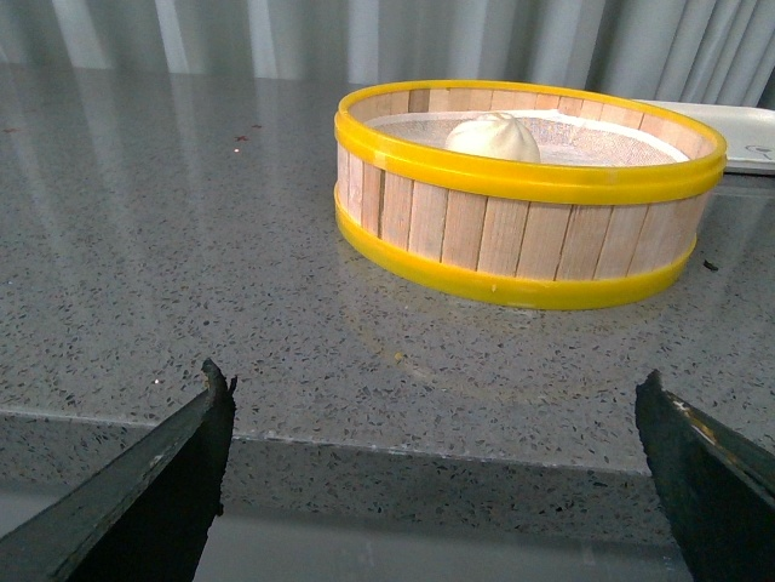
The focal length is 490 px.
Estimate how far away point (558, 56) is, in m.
0.700
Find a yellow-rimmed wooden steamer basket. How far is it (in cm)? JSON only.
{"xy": [521, 230], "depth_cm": 21.0}
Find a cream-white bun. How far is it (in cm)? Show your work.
Position in the image: (493, 135)
Edge pixels: (452, 131), (534, 139)
Size in pixels = sqrt((534 - 452)^2 + (139 - 131)^2) = 82 px
Actual size ≈ 4.8 cm
Distance = focal length * actual size / size in pixels = 490 * 4.8 / 82 = 28.7 cm
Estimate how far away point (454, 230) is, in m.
0.220
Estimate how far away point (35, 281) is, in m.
0.231
